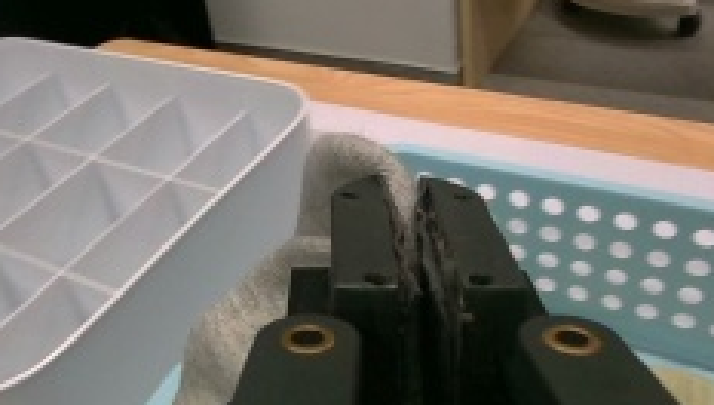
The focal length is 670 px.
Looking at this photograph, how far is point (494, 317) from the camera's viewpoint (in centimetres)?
7.8

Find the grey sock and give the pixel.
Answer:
[234,335]

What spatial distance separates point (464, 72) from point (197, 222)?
141.6 cm

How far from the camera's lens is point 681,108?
1.514 metres

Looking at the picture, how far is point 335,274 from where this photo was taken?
0.267ft

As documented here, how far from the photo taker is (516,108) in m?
0.517

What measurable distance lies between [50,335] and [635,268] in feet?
0.878

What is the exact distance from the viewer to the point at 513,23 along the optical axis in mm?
1858

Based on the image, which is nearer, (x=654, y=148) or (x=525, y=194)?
(x=525, y=194)

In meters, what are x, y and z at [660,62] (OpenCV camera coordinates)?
(0.762, -0.351, 1.675)

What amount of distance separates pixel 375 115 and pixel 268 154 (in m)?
0.180

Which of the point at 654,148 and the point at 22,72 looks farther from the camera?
the point at 22,72

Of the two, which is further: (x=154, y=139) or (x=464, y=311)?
(x=154, y=139)

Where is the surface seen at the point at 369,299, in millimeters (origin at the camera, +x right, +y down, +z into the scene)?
(1, 11, 79)

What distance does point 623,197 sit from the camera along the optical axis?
0.271 metres

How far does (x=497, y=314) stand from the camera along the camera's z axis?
7.8cm

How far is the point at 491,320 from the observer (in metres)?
0.078

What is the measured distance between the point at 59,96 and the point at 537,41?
1.575 meters
